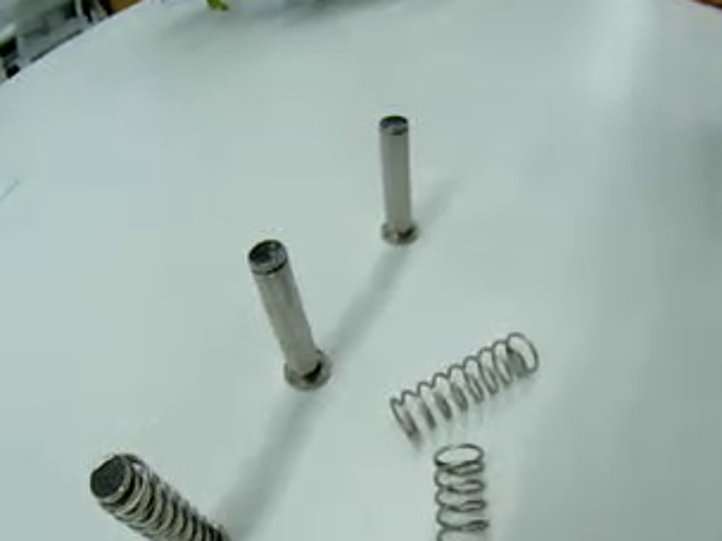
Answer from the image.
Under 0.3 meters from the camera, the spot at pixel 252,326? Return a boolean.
true
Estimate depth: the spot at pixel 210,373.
about 0.192 meters
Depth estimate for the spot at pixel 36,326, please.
about 0.232 meters
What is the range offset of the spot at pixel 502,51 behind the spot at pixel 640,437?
about 0.269 meters
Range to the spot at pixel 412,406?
about 0.170 meters
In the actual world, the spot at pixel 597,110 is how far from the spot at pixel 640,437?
about 0.258 meters
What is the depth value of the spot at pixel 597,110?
about 0.321 meters
